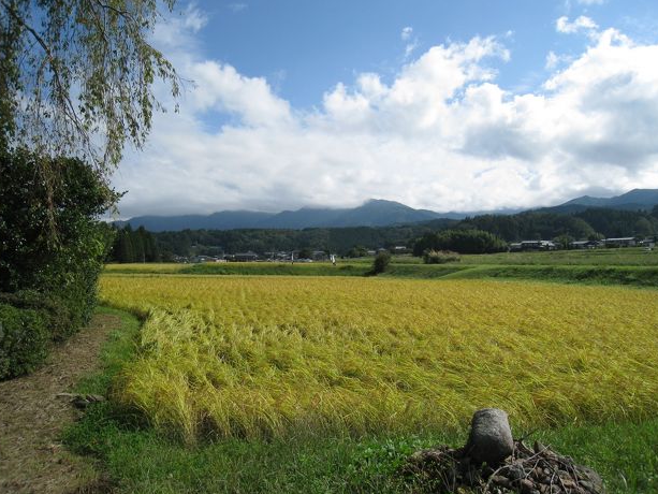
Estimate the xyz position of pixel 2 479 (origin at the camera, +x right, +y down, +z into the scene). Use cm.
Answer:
(-356, 254, 466)

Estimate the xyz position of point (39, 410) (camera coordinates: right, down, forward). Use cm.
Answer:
(-464, 262, 681)

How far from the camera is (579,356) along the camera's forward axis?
9.38 metres

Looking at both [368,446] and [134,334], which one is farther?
[134,334]

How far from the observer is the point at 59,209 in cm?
1186

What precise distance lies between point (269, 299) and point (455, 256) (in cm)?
5361

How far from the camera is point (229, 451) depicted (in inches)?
202

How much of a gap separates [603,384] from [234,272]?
56391mm

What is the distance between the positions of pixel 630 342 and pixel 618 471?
8.58m

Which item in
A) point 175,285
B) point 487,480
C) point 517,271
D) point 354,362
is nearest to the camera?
point 487,480

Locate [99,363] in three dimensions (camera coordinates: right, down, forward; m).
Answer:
(-5.29, 2.68, 9.78)

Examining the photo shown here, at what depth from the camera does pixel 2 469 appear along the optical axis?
4880 mm

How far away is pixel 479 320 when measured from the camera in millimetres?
14749

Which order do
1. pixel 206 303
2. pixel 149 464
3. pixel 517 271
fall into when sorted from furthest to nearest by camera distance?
pixel 517 271 → pixel 206 303 → pixel 149 464

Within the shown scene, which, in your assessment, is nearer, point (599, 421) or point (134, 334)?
point (599, 421)

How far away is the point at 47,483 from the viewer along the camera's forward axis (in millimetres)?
4592

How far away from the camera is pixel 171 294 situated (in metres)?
23.7

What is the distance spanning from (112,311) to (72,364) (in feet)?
31.2

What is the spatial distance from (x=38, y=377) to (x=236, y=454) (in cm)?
589

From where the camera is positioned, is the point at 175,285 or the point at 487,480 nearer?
the point at 487,480

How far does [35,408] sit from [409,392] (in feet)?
20.0

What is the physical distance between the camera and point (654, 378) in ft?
25.1

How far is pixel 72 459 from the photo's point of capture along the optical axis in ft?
17.0
